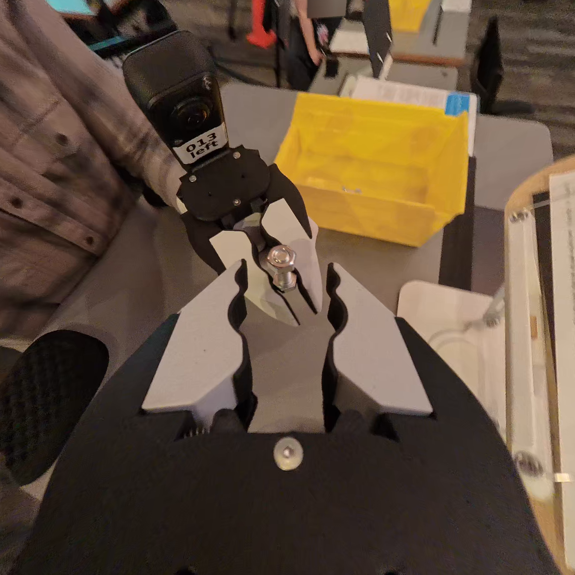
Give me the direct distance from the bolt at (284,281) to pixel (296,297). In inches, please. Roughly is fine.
6 inches
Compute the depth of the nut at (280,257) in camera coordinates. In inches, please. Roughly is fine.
6 inches
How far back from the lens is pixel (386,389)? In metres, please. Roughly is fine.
0.07 metres
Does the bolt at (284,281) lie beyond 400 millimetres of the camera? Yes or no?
no
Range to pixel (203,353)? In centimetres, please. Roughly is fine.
8 centimetres
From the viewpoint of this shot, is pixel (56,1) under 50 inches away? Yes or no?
no
